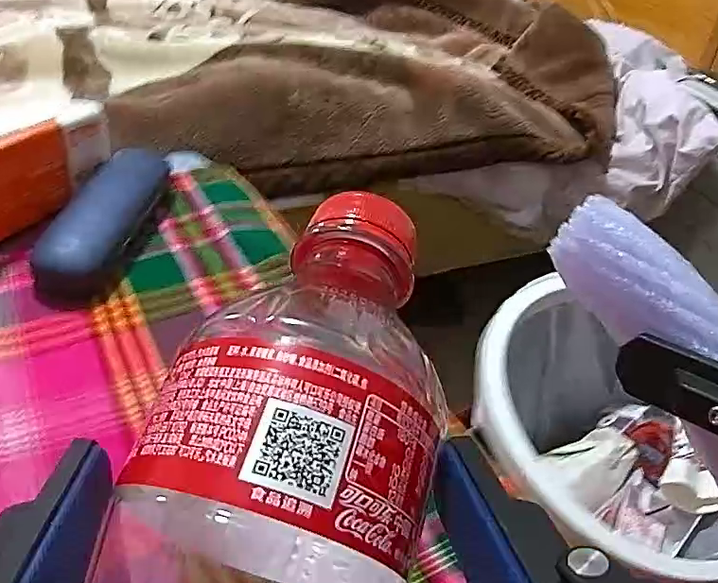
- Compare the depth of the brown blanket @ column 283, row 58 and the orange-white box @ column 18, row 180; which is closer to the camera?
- The orange-white box
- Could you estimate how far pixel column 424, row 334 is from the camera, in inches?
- Approx. 43.0 inches
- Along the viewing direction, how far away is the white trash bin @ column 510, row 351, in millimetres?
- Approx. 352 millimetres
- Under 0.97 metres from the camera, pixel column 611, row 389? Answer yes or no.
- Yes
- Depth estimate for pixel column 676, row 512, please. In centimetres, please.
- Approx. 34.5 centimetres
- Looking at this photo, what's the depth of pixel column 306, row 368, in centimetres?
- Approx. 10.2 centimetres
